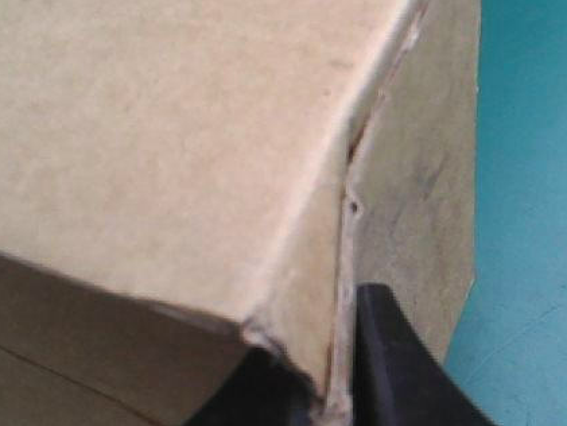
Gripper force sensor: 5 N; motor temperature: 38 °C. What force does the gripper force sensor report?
The gripper force sensor reports 5 N.
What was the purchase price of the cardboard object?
The photo cannot show that.
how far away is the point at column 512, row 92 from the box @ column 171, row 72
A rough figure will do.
9 inches
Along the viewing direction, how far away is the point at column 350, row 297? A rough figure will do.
4 inches
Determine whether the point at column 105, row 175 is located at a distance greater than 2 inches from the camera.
yes
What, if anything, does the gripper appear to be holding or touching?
The gripper appears to be touching the edge of a brown cardboard object.
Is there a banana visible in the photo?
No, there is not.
